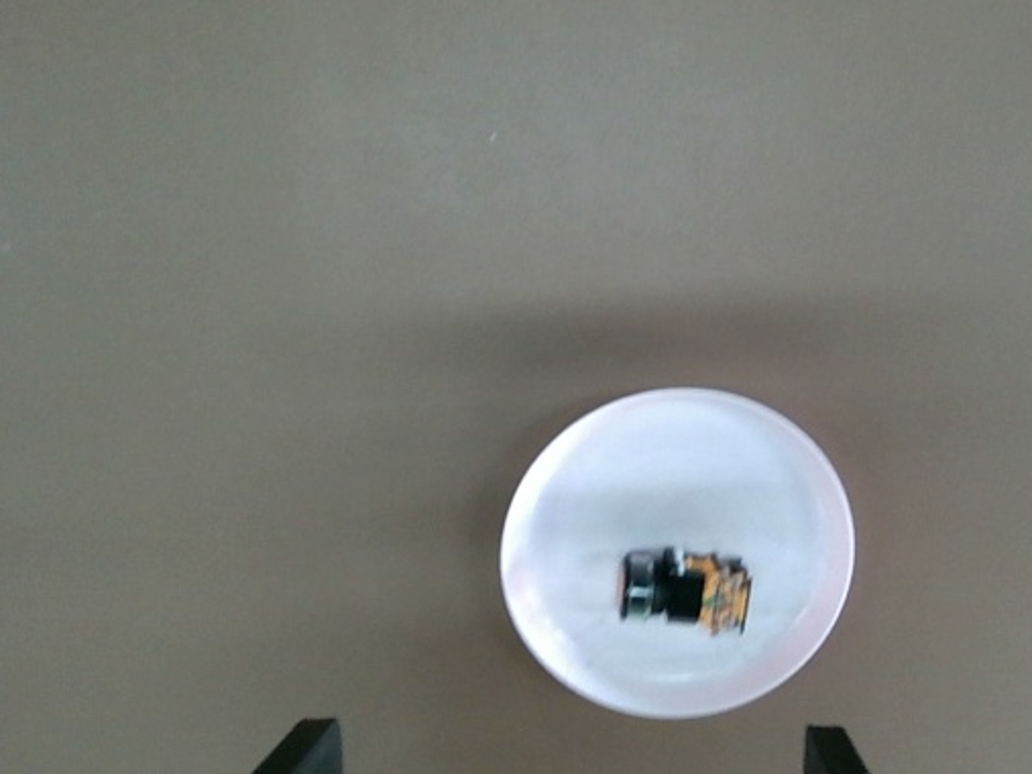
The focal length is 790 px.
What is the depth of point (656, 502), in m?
0.420
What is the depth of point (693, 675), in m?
0.446
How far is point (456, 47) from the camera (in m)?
0.358
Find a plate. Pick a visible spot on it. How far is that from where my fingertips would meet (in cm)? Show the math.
Where the fingertips would meet: pixel (580, 744), depth ≈ 16.4 cm
Plate: pixel (701, 473), depth ≈ 41.6 cm
Forward = object depth − fingertip depth = 41.6 − 16.4 = 25.2 cm
Right of the fingertips ≈ 4.7 cm
Down from the fingertips ≈ -5.1 cm
Total distance = √(forward² + right² + down²) = √(25.2² + 4.7² + (-5.1)²) = 26.1 cm
